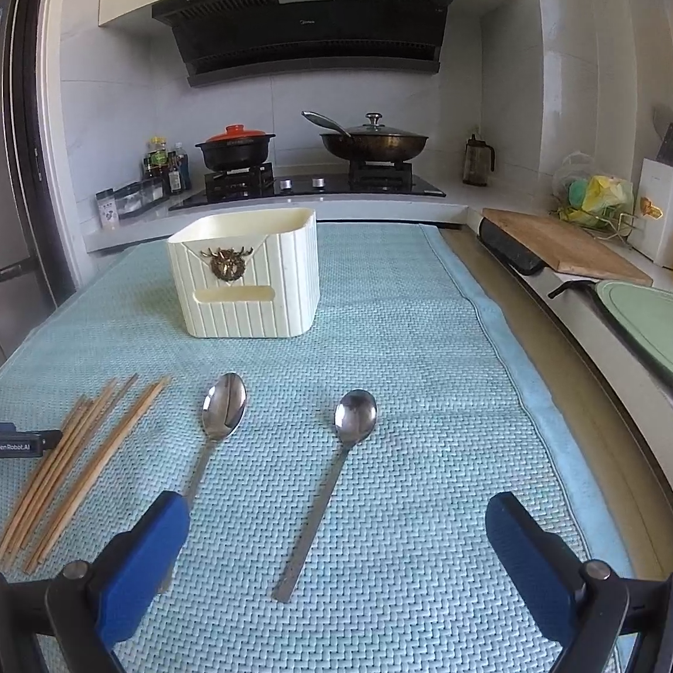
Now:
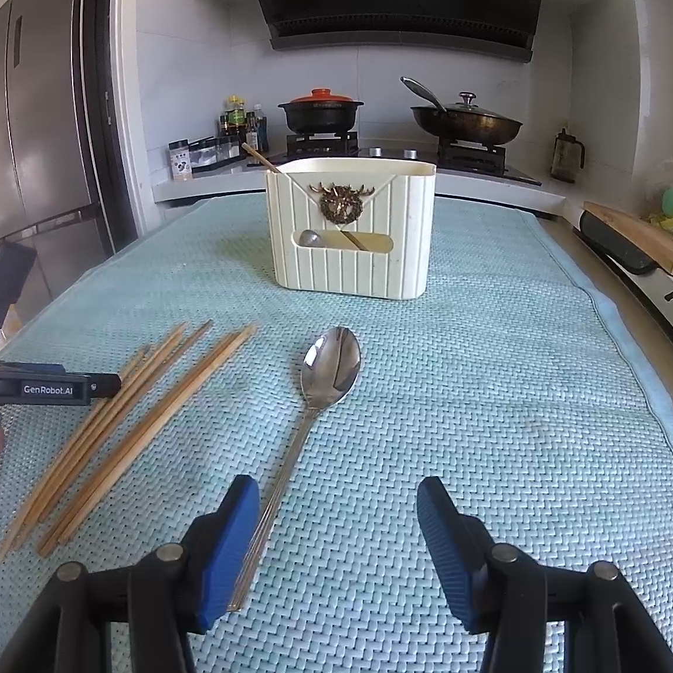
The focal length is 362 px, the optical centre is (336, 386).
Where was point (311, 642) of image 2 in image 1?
[214, 610]
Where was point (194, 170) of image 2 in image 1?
[121, 217]
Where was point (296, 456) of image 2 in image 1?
[200, 479]
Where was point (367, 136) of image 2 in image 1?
[282, 164]
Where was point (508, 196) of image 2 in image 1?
[411, 213]
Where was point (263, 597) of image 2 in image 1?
[181, 582]
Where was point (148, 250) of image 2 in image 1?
[83, 306]
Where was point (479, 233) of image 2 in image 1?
[377, 256]
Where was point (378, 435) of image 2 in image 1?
[260, 457]
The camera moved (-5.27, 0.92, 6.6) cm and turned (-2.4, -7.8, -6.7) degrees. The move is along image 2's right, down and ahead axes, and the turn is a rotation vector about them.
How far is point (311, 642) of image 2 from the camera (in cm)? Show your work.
In image 1: (214, 610)
Lens distortion: too large to triangulate
Depth ~ 12.9 cm
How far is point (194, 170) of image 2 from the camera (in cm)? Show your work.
In image 1: (121, 217)
Lens distortion: too large to triangulate
Depth ~ 83.0 cm
